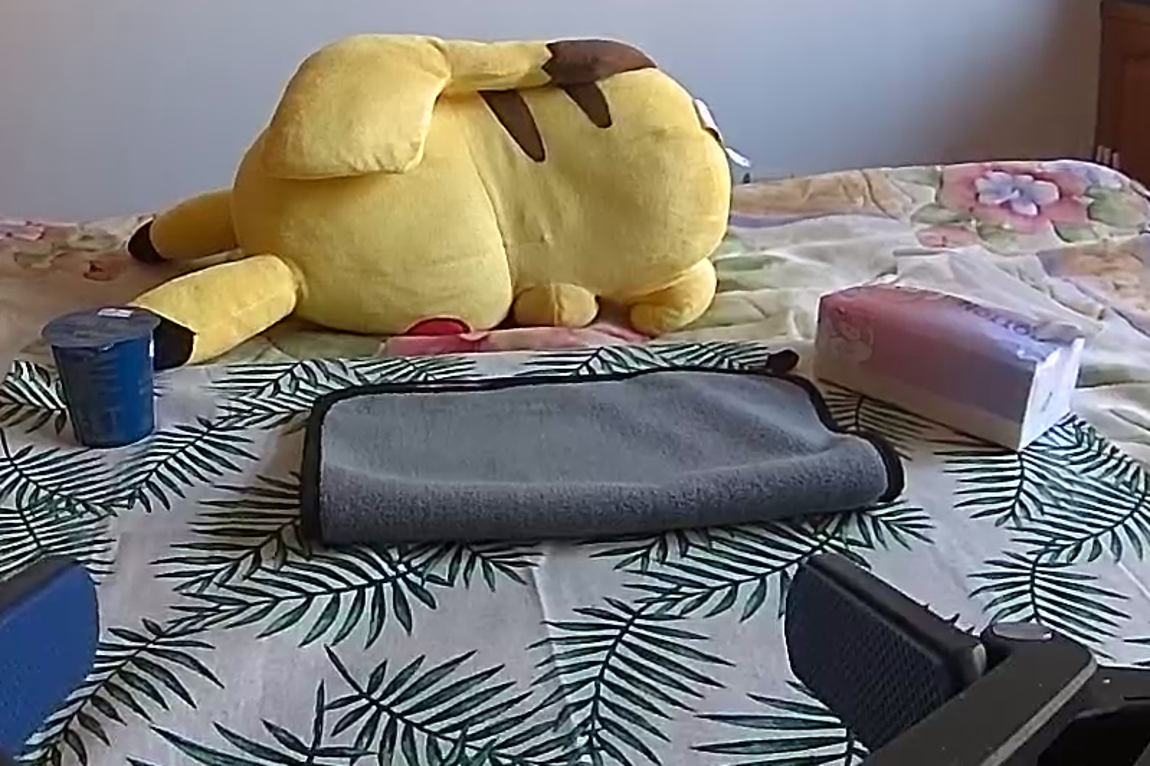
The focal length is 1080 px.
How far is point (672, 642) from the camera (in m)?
0.404
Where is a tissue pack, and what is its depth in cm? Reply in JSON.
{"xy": [944, 360], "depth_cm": 56.7}
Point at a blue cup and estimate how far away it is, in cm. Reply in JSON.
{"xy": [105, 379], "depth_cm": 56.2}
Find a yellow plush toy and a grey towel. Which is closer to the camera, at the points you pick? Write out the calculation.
Yellow plush toy: at (484, 205), depth ~ 77.3 cm
Grey towel: at (592, 465), depth ~ 52.4 cm
Compare the depths: 52.4 < 77.3
Closer to the camera: grey towel
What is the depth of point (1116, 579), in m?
0.415
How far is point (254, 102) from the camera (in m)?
1.747
